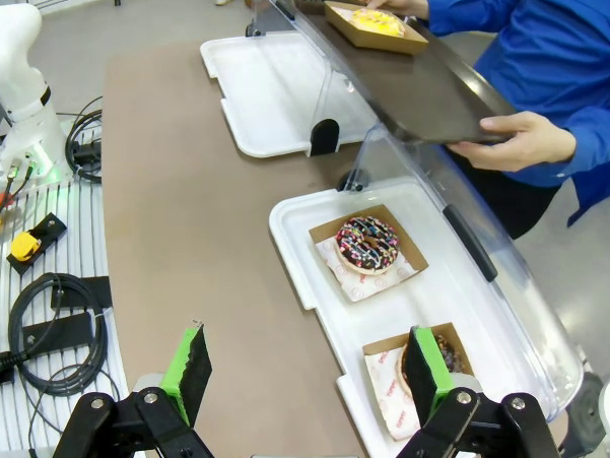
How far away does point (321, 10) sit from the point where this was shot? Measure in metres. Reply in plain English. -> Looking through the camera, point (321, 10) is about 0.608 m away.
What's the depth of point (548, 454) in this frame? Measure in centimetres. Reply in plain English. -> Point (548, 454) sits 6.4 cm from the camera.
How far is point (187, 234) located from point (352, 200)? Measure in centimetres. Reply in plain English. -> From point (187, 234) to point (352, 200) it is 26.9 cm.
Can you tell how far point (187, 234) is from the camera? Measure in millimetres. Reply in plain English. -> From the lens, point (187, 234) is about 543 mm away.
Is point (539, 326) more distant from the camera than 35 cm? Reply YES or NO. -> YES
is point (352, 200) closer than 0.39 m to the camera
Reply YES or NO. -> NO
